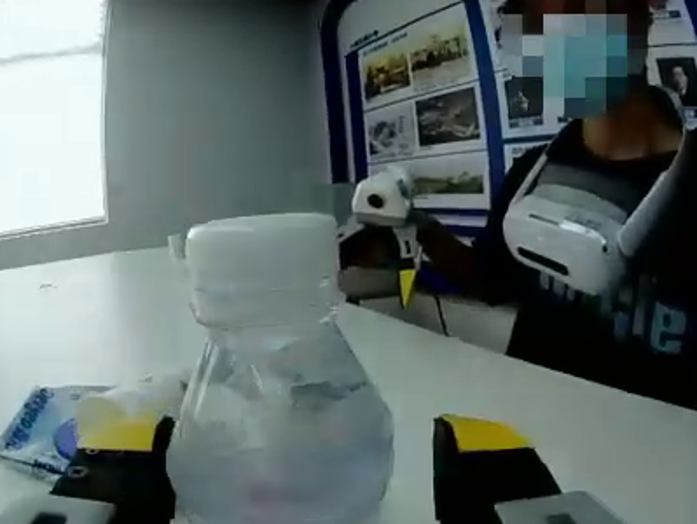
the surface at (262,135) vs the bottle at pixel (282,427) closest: The bottle at pixel (282,427).
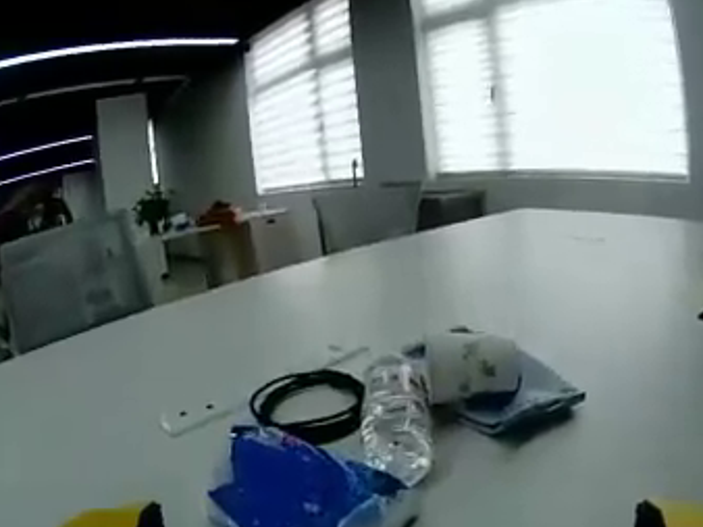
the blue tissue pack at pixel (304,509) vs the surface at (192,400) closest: The blue tissue pack at pixel (304,509).
